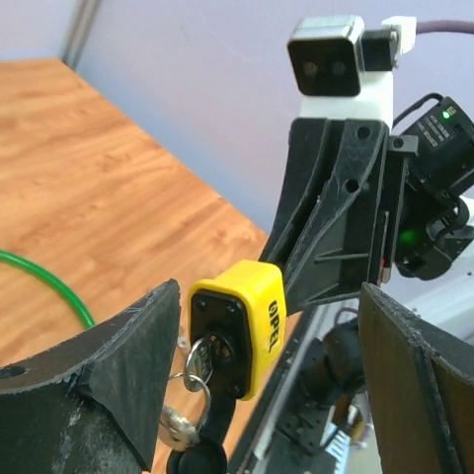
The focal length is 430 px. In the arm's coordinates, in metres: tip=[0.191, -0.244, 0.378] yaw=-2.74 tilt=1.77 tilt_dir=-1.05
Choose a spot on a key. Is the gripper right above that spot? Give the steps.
Key: at (198, 357)
Going straight down, the gripper lands at: (257, 303)
Error right in the picture: about -0.009 m
Error up in the picture: about -0.010 m
Picture right, in the arm's axes = (cos(yaw), sin(yaw)) = (cos(-2.74), sin(-2.74)) = (-0.920, -0.391)
Picture up, in the arm's axes = (-sin(yaw), cos(yaw)) = (0.391, -0.920)
Move = error right * picture right + error up * picture up = -0.009 * (-0.920, -0.391) + (-0.010) * (0.391, -0.920) = (0.004, 0.013) m
Target = tip + move = (0.191, -0.244) + (0.004, 0.013) = (0.195, -0.231) m
Distance to move = sqrt(0.004^2 + 0.013^2) = 0.014 m
Lined up (within 0.02 m)? 0.014 < 0.02, so yes
